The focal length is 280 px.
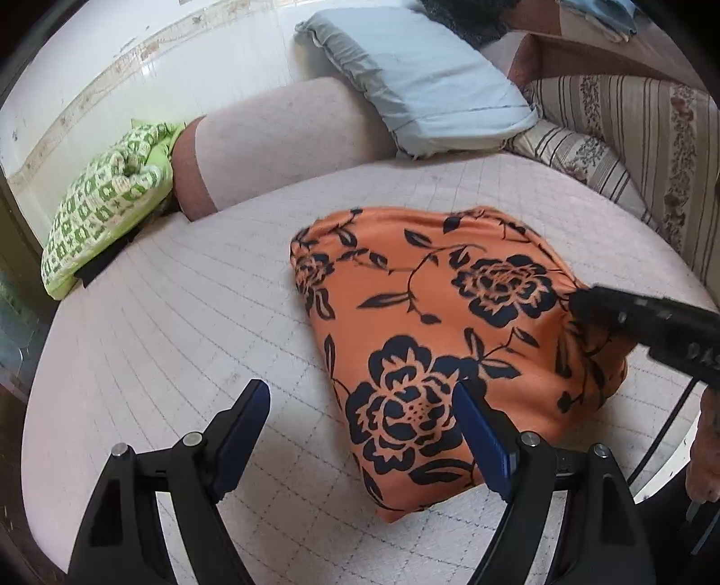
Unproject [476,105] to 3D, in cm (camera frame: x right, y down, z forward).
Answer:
(23.0, -40.1, 39.8)

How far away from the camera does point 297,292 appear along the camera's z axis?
303mm

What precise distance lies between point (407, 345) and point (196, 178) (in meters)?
0.594

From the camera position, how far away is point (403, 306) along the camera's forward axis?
175mm

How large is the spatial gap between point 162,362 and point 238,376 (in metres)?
0.120

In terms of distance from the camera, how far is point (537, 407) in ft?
0.389

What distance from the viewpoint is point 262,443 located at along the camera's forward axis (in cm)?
19.3

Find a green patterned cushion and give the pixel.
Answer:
(108, 203)

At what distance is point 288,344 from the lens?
0.258 m

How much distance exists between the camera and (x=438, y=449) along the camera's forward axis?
0.117 m

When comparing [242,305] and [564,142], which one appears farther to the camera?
[564,142]

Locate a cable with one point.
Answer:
(662,432)

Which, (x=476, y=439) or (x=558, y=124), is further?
(x=558, y=124)

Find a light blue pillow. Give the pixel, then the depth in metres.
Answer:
(419, 77), 0.374 metres

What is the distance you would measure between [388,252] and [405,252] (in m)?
0.014

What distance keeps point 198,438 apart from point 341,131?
603 millimetres

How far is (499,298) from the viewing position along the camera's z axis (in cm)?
16.1

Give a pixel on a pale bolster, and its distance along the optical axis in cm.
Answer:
(279, 140), 48.7 cm

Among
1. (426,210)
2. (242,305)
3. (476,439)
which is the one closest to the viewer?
(476,439)

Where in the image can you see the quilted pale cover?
(180, 342)

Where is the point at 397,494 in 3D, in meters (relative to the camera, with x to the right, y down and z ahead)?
(0.019, 0.091, 0.115)

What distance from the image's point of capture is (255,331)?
274mm
